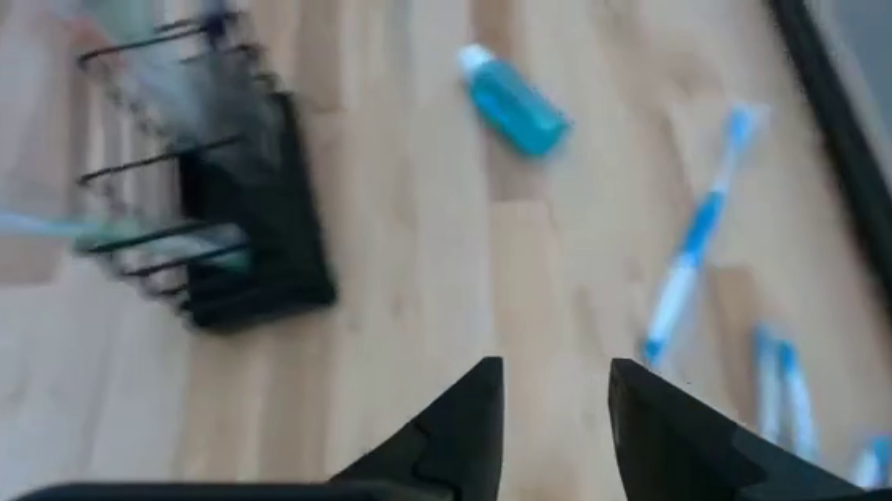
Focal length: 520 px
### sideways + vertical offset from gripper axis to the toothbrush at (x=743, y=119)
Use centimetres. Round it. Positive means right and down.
(15, -4)

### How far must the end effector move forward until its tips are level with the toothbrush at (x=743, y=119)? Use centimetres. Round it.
28

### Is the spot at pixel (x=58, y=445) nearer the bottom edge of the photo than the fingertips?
yes

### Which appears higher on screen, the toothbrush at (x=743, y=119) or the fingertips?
the toothbrush at (x=743, y=119)

